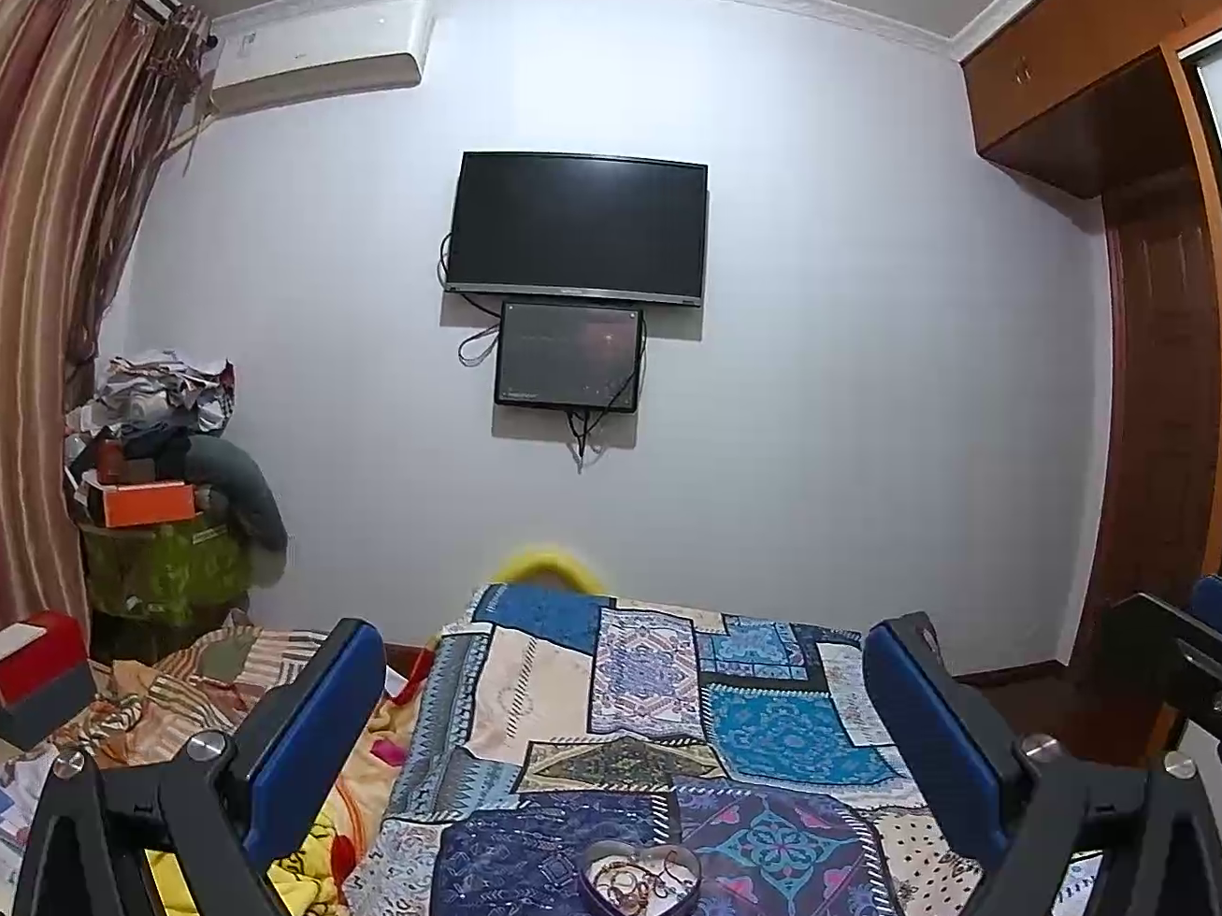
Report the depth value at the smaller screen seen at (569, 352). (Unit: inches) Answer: approximately 61.5 inches
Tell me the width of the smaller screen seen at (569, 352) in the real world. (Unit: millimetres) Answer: approximately 393 millimetres
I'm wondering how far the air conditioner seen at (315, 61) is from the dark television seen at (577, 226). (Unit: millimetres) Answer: approximately 1133 millimetres
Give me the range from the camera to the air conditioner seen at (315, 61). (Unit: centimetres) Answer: approximately 136.1 centimetres
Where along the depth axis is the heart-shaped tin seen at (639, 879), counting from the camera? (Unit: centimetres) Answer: approximately 38.0 centimetres
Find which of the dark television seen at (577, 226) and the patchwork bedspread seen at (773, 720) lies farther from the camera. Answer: the dark television
